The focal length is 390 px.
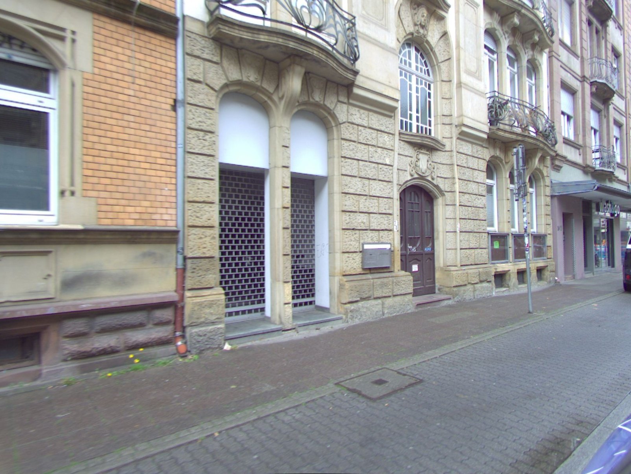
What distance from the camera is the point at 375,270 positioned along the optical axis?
745 cm

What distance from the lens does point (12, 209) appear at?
420cm

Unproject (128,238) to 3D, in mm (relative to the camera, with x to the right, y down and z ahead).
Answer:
(-2217, 21, 4647)

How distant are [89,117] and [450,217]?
771 cm

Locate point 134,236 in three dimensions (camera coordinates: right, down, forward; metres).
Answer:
(-2.15, -0.01, 4.65)

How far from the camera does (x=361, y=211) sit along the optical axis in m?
7.24

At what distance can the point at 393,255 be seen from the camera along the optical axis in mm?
7785

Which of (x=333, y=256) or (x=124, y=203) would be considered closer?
(x=124, y=203)

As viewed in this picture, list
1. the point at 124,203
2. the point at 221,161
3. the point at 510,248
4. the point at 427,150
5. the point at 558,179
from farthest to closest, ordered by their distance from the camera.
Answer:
the point at 558,179
the point at 510,248
the point at 427,150
the point at 221,161
the point at 124,203

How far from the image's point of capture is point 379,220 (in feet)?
24.7

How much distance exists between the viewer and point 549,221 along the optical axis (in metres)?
13.1

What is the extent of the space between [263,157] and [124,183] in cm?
220

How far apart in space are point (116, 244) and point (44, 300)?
885 mm

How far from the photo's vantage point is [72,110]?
435cm

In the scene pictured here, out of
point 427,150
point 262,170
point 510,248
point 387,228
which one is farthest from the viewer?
point 510,248

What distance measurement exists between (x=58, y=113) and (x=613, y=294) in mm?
12598

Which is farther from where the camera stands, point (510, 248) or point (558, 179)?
point (558, 179)

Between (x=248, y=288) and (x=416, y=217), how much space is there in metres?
4.61

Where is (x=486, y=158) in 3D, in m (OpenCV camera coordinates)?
(4.58, -2.02, 10.41)

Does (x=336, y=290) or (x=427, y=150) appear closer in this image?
(x=336, y=290)

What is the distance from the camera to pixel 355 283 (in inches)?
273

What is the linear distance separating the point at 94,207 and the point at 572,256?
51.4ft

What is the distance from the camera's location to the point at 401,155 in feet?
27.1
